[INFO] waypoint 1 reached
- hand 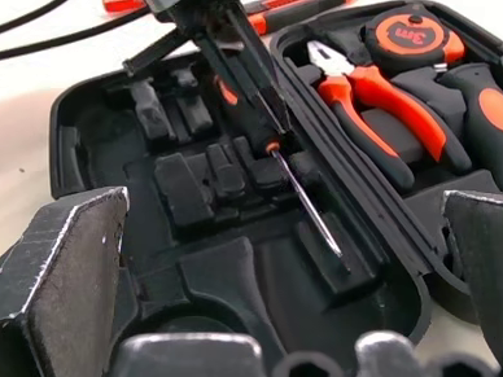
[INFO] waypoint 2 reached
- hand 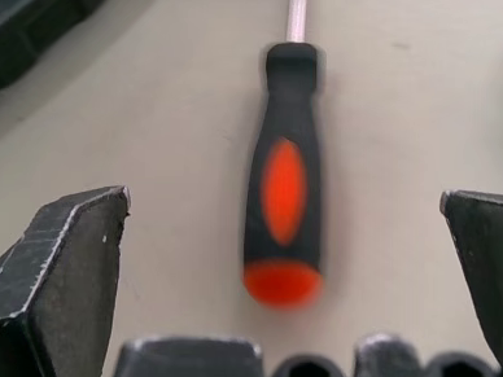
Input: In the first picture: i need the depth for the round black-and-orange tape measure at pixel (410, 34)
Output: 346 mm
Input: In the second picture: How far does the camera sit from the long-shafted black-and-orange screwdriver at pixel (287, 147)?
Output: 152 mm
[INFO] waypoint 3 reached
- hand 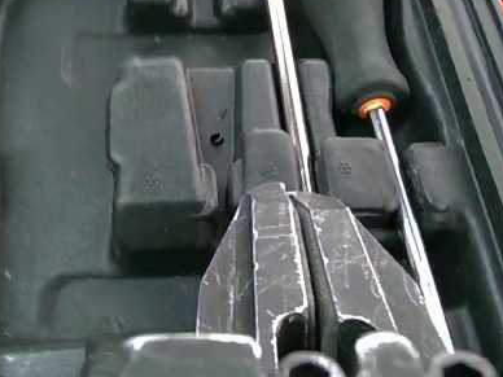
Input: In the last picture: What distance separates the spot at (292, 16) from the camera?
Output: 152 mm
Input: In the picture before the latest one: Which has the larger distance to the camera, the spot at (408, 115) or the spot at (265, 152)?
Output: the spot at (408, 115)
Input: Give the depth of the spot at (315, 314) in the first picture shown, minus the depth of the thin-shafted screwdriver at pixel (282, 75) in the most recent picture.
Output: 92 mm
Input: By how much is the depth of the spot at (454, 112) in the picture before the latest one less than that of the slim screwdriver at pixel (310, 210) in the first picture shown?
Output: 78 mm
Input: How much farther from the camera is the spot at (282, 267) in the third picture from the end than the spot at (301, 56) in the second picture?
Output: 65 mm
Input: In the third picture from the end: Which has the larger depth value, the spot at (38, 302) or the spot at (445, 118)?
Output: the spot at (445, 118)
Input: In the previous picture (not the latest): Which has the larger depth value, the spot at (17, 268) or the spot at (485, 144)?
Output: the spot at (485, 144)
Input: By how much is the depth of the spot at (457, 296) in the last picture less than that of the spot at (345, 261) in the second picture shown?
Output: 36 mm
